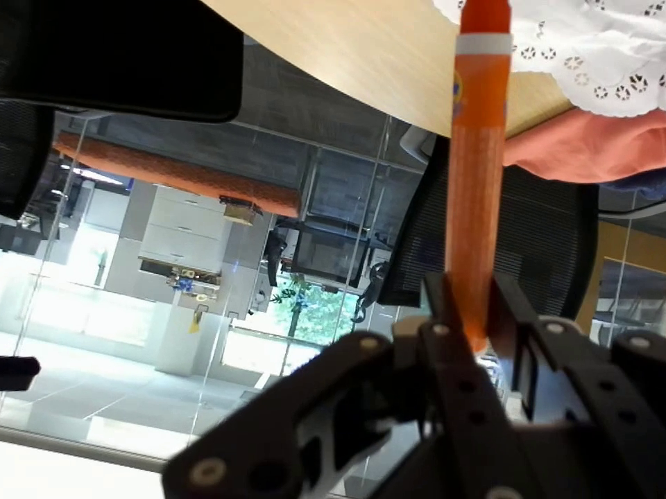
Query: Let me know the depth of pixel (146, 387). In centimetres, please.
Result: about 466.9 centimetres
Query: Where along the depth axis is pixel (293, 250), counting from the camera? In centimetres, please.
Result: about 462.0 centimetres
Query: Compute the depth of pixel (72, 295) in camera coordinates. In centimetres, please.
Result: about 478.8 centimetres
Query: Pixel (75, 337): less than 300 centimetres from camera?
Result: no
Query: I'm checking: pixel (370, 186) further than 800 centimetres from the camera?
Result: no
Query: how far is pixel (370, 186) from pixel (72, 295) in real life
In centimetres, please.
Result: about 286.6 centimetres
